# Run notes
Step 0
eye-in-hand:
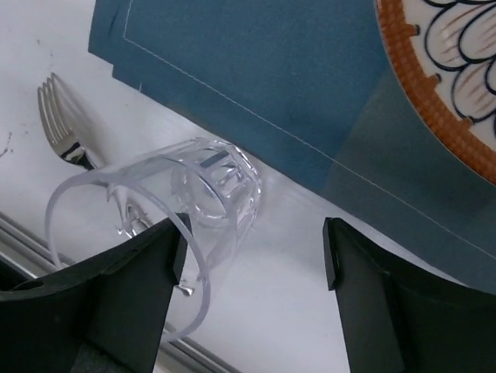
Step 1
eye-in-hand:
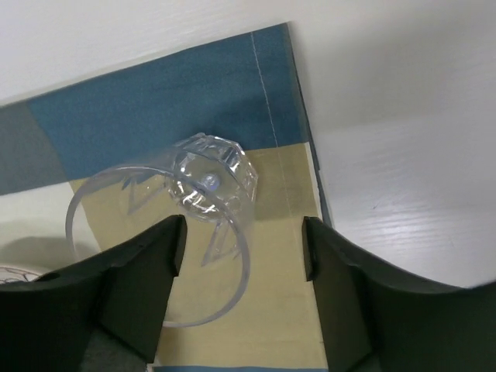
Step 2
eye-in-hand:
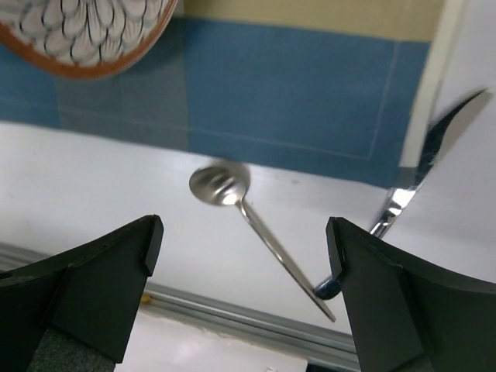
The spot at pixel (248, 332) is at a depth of 14in.
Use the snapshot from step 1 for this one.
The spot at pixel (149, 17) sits 7in from the camera.
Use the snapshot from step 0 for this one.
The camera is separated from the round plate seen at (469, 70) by 5in.
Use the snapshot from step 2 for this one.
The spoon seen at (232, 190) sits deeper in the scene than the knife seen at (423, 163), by 2in.
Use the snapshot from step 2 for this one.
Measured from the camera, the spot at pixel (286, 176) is 10in away.
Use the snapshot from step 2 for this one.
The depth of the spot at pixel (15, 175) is 14in.
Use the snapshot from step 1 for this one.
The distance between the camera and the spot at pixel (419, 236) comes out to 8in.
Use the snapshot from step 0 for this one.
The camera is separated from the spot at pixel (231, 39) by 7in.
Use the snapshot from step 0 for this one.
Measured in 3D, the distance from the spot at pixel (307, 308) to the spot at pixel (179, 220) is 5in.
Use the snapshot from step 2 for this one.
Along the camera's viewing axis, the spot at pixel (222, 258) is 13in out.
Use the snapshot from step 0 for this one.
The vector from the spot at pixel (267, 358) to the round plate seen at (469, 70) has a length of 9in.
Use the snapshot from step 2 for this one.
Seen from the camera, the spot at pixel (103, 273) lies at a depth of 4in.
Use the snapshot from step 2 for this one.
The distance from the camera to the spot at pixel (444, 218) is 10in.
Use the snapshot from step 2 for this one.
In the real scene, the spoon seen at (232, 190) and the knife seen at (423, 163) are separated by 6in, point to point.
